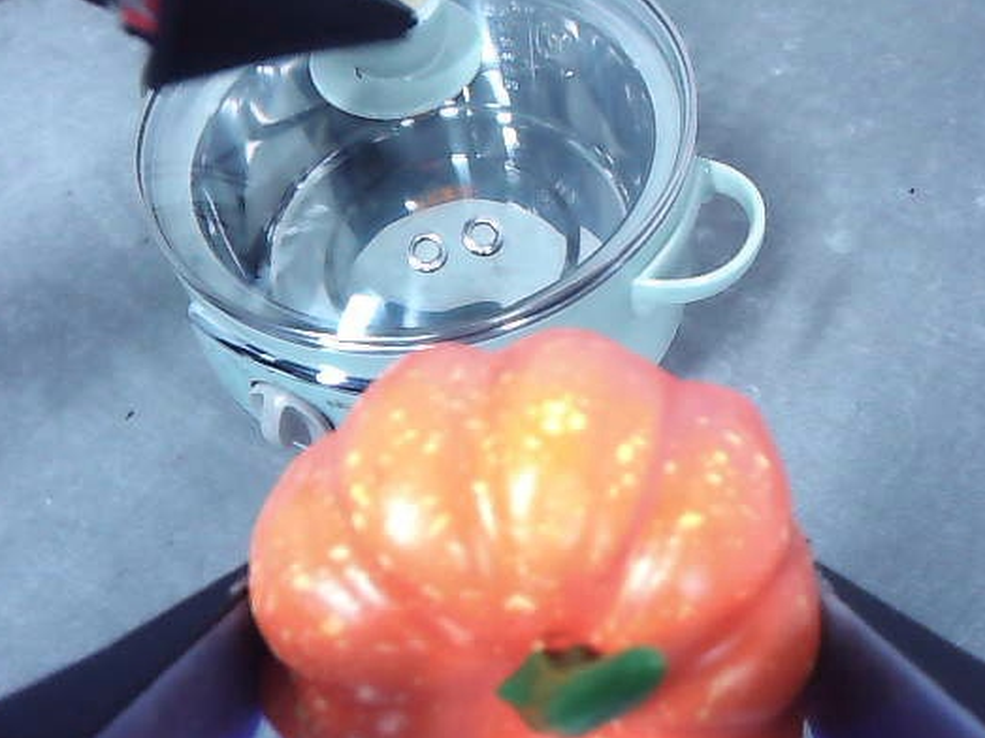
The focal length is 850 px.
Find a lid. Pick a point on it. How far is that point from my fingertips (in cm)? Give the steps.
Where the fingertips would meet: pixel (534, 575), depth ~ 13.4 cm
Lid: pixel (324, 224), depth ~ 47.7 cm
Ahead = object depth - fingertip depth = 47.7 - 13.4 = 34.3 cm
Right of the fingertips ~ -11.8 cm
Down from the fingertips ~ -13.1 cm
Total distance = sqrt(ahead**2 + right**2 + down**2) = sqrt(34.3**2 + (-11.8)**2 + (-13.1)**2) = 38.6 cm
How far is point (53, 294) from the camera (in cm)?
50.8
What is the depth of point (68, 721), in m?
0.083
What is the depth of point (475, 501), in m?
0.091
